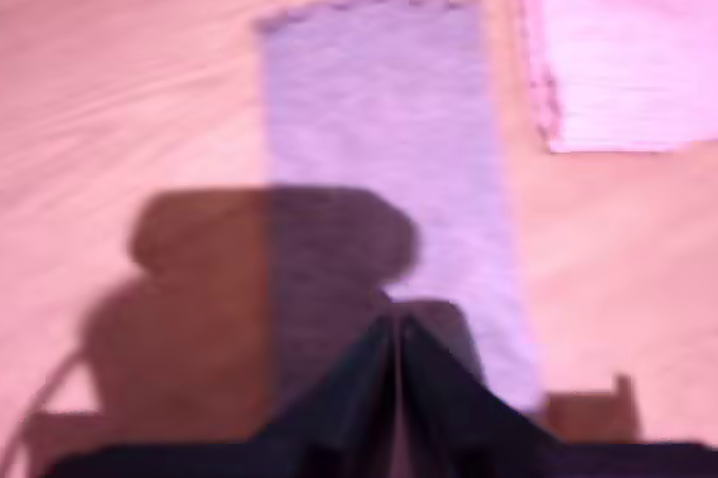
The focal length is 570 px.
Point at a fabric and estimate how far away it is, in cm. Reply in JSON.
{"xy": [381, 110], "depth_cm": 20.7}
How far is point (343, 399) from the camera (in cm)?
9.2
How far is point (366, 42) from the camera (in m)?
0.216
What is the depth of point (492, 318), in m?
0.185
